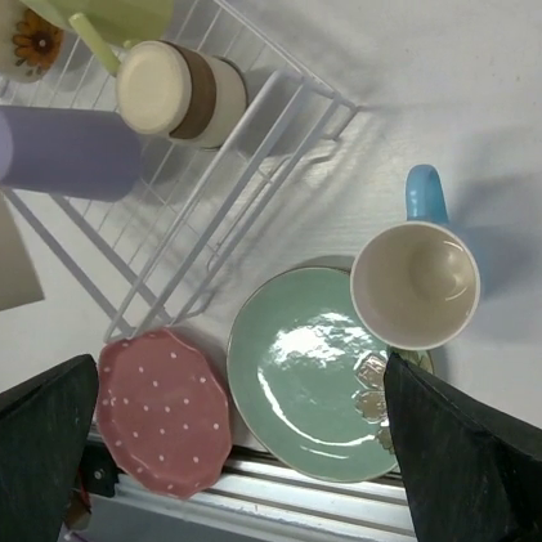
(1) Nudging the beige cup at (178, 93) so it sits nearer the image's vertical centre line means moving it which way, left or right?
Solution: right
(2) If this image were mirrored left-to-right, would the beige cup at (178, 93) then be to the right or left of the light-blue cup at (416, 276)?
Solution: right
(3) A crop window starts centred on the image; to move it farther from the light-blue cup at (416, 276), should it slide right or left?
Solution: left
